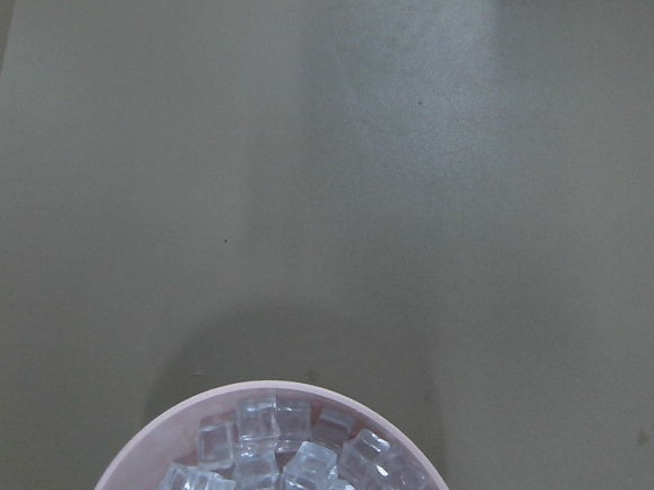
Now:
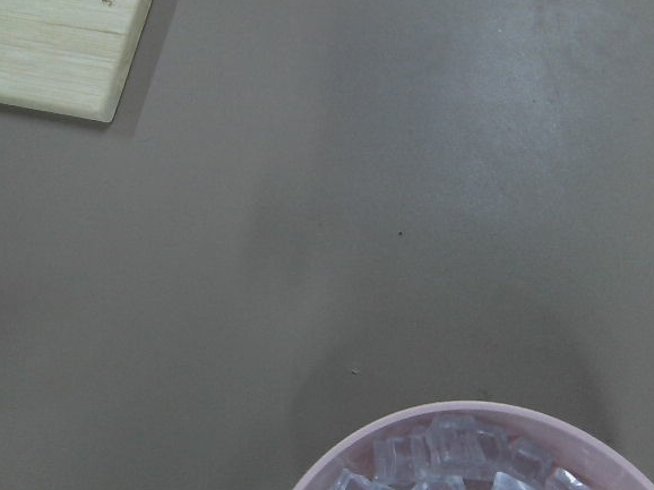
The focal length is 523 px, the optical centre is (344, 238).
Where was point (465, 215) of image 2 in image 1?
[283, 214]
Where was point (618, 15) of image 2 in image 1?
[401, 8]
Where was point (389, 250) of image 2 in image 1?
[220, 257]
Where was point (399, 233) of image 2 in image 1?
[227, 240]
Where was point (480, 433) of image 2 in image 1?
[285, 410]
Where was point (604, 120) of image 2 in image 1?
[397, 107]
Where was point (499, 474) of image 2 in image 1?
[304, 444]
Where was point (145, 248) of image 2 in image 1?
[1, 292]
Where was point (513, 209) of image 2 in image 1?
[325, 202]
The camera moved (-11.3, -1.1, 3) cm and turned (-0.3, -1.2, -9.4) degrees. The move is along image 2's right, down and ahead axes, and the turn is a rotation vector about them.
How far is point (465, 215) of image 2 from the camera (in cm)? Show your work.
Match in image 1: (283, 214)
Lens distortion: small
Corrected for the turn = (283, 214) rotated by (0.3, 1.2, 9.4) degrees = (299, 203)
Parallax in x = 299 − 465 = -166 px
Pixels from centre = 299 − 344 = -45 px
Depth = (focal length × move right − pixels from centre × move ahead) / parallax = (523 × (-11.3) − (-45) × 3) / (-166) = (-5909.9 − (-135)) / (-166) = -5774.9 / (-166) = 34.8 cm
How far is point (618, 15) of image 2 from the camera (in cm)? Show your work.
Match in image 1: (401, 8)
Lens distortion: small
Corrected for the turn = (401, 8) rotated by (0.3, 1.2, 9.4) degrees = (449, 17)
Parallax in x = 449 − 618 = -169 px
Pixels from centre = 449 − 344 = 105 px
Depth = (focal length × move right − pixels from centre × move ahead) / parallax = (523 × (-11.3) − 105 × 3) / (-169) = (-5909.9 − 315) / (-169) = -6224.9 / (-169) = 36.8 cm
